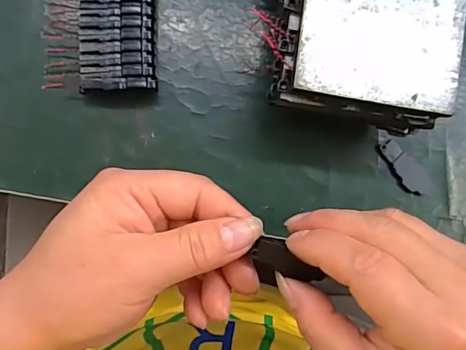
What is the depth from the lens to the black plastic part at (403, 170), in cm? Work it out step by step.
Edges: (385, 136), (423, 196)
True size across the line of sight ≈ 4.2 cm
Size in pixels = √((423 − 385)² + (196 − 136)²) = 71 px
Focal length ≈ 460 px
Distance = focal length × true size / size in pixels = 460 × 4.2 / 71 = 27.2 cm
